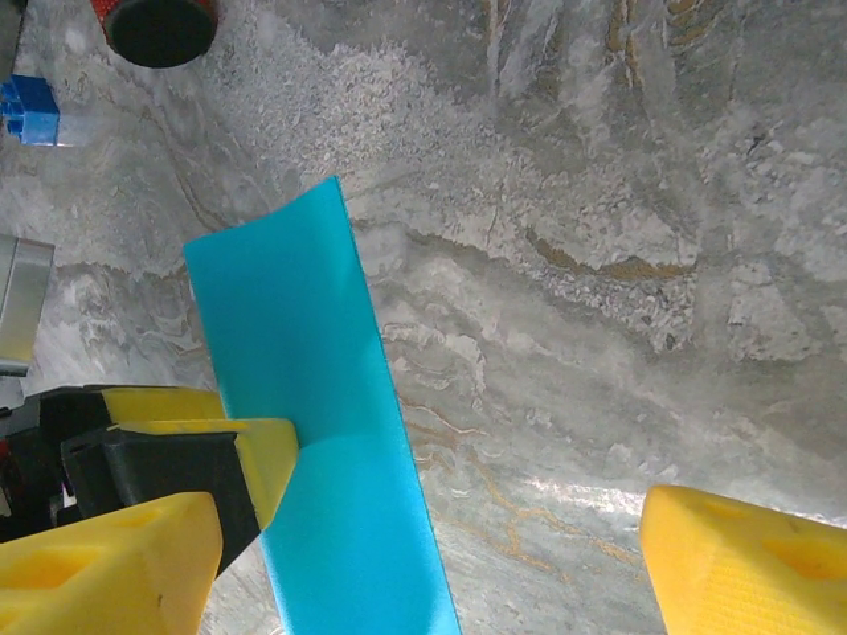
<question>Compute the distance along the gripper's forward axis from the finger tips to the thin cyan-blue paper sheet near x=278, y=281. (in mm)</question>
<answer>Approximately 122 mm.</answer>
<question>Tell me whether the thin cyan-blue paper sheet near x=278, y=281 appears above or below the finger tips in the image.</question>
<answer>Above.</answer>
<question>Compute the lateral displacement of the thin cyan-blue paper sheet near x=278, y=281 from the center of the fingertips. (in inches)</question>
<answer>Left 2.3 in.</answer>
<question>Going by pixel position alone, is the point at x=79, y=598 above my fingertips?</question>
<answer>No.</answer>
